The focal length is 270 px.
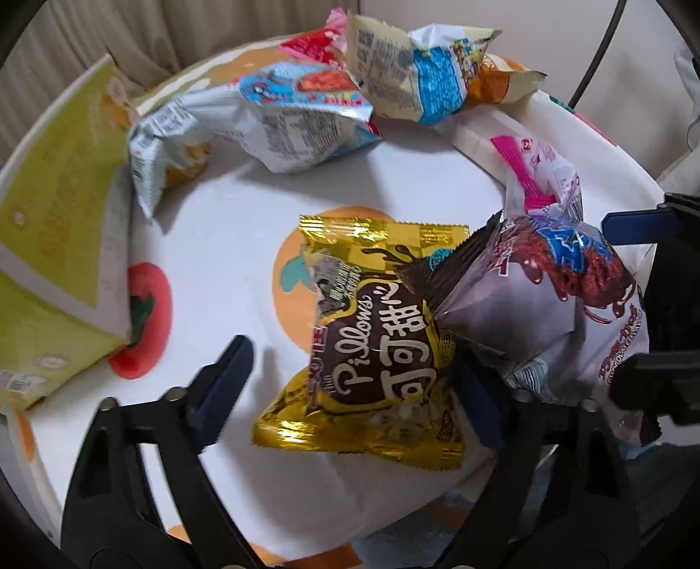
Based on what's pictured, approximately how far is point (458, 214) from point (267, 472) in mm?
199

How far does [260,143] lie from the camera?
141 mm

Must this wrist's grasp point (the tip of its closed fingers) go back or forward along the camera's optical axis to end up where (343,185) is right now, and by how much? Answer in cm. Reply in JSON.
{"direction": "forward", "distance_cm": 5.3}

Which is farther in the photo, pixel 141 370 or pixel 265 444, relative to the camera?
pixel 141 370

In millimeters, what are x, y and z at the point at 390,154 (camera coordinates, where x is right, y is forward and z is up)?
(32, 199, 91)

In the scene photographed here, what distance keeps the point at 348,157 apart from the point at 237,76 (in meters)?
0.804

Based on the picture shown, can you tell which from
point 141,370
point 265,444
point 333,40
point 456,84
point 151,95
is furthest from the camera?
point 151,95

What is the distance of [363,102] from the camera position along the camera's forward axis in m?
0.112

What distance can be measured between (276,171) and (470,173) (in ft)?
0.493

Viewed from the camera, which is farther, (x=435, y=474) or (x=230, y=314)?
(x=230, y=314)

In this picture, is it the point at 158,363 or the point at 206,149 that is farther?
the point at 206,149

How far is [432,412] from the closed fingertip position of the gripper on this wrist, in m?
0.056

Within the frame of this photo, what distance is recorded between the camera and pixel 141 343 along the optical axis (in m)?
0.134

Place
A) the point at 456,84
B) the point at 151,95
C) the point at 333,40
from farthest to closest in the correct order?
the point at 151,95 → the point at 333,40 → the point at 456,84

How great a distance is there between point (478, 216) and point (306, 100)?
137mm

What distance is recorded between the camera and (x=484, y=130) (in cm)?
18.1

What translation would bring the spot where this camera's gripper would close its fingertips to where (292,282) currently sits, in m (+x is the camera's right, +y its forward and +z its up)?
(-0.033, 0.022, 0.027)

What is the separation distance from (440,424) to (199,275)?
15.9 centimetres

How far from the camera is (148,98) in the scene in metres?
0.664

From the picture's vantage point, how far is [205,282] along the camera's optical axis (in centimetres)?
15.3

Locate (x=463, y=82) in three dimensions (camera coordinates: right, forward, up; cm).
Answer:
(8.6, 15.4, 14.2)

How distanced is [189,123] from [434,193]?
18.2cm

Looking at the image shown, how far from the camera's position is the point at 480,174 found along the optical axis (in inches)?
7.63

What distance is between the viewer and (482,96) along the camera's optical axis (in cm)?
18.7

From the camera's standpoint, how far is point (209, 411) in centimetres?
6.8

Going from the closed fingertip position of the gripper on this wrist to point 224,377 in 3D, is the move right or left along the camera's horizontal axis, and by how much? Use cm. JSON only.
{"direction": "left", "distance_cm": 4.3}

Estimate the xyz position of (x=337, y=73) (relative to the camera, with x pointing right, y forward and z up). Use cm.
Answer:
(-0.7, 12.7, 11.5)
